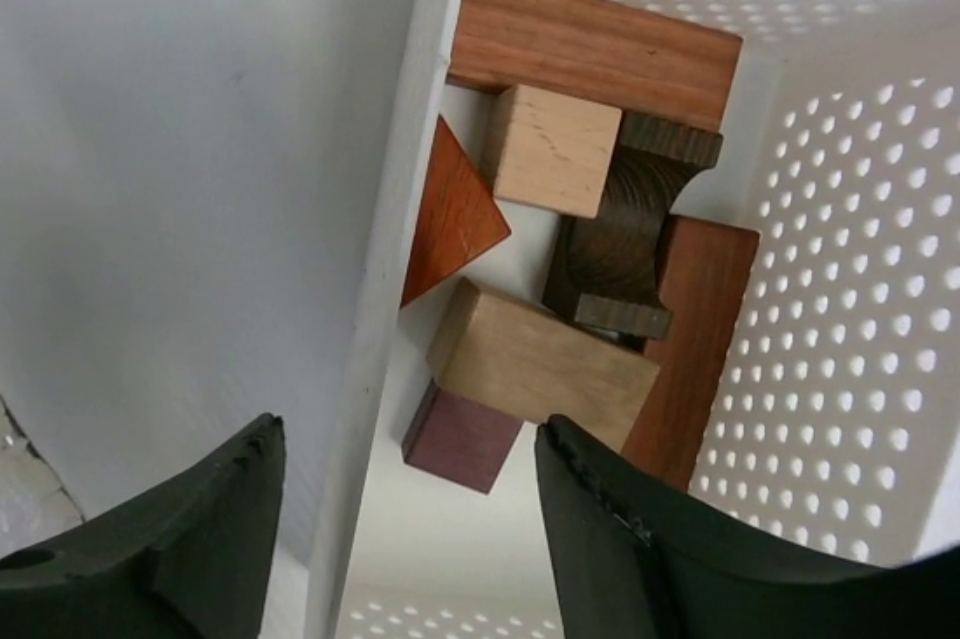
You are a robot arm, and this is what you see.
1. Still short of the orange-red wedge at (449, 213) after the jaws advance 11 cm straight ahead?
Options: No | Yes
No
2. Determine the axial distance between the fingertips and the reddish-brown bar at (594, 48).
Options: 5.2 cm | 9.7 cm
9.7 cm
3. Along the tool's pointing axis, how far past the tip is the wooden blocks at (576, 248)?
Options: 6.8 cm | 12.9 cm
6.8 cm
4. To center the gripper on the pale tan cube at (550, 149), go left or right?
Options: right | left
right
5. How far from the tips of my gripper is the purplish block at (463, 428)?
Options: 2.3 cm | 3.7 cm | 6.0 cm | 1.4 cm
6.0 cm
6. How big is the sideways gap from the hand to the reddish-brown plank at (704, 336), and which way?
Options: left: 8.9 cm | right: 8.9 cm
right: 8.9 cm
